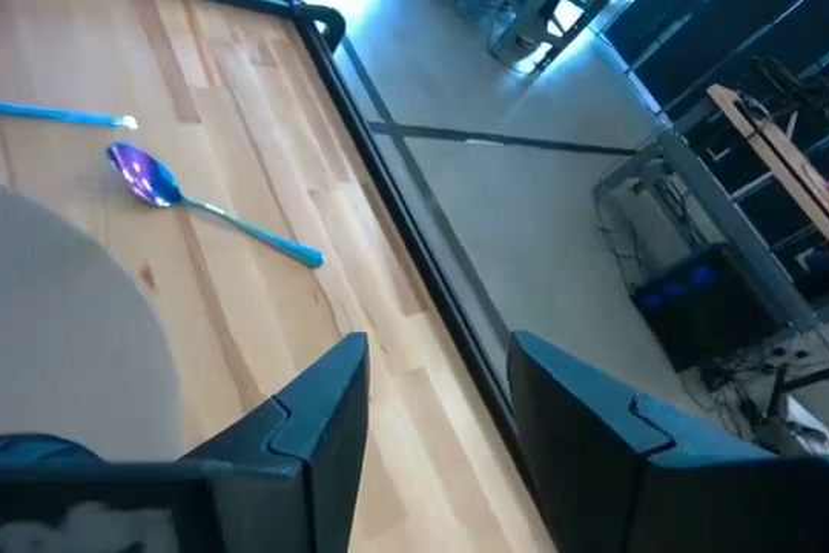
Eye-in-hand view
How long is a straight line from the fingertips to the spoon at [148, 177] in centimetres?
38.8 cm
Distance of the blue handle at [298, 251] from the gripper fingertips in centimetres?
38.7 cm
